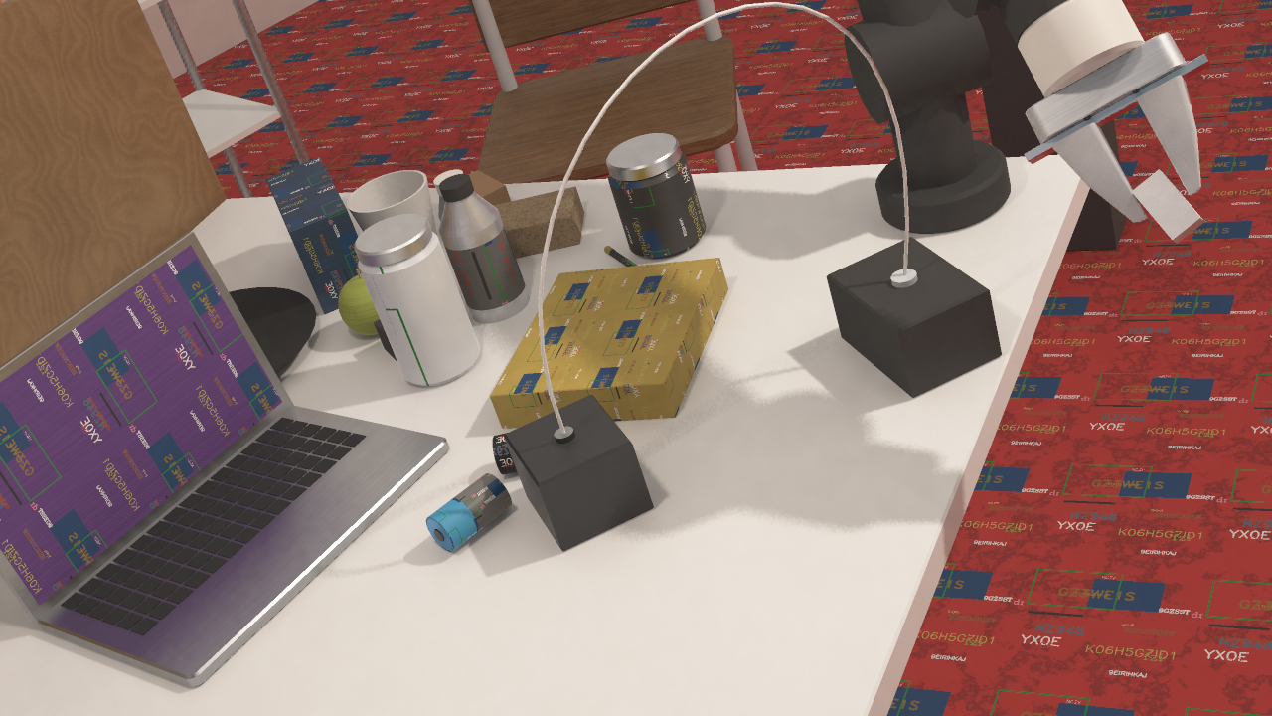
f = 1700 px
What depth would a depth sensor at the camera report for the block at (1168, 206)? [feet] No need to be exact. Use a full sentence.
The block at (1168, 206) lies at roughly 4ft from the camera.
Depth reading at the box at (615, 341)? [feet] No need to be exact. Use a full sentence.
The box at (615, 341) appears at a camera distance of 5ft.
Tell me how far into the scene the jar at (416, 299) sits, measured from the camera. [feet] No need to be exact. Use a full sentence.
The z-distance from the camera to the jar at (416, 299) is 5ft.
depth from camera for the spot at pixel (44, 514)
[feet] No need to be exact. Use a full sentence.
In camera coordinates, the spot at pixel (44, 514) has a depth of 5ft.
